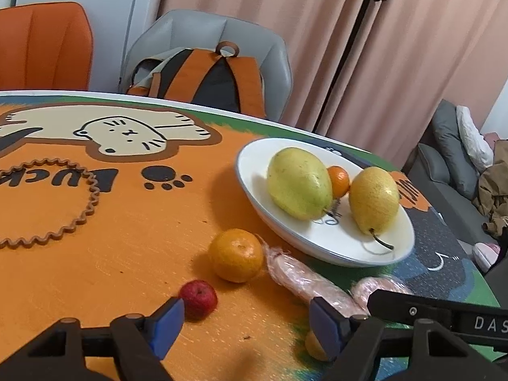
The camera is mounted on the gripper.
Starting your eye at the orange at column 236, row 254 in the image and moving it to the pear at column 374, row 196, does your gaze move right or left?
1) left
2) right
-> 2) right
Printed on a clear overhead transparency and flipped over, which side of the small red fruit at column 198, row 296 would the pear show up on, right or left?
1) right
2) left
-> 2) left
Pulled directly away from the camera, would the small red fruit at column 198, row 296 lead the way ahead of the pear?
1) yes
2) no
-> 2) no
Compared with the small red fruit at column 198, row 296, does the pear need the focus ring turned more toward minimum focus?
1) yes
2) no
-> 2) no
